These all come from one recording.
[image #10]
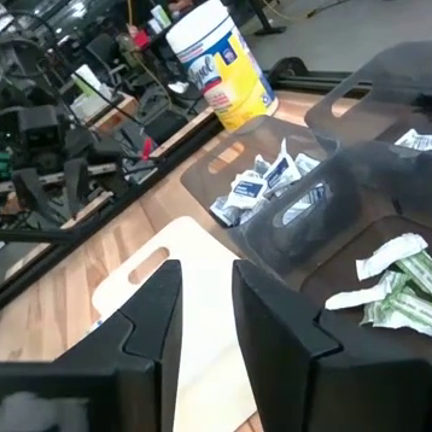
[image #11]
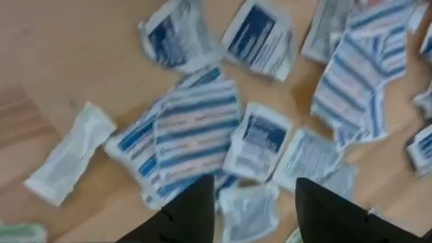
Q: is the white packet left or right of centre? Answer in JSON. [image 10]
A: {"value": "right"}
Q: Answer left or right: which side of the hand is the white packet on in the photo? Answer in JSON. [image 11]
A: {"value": "left"}
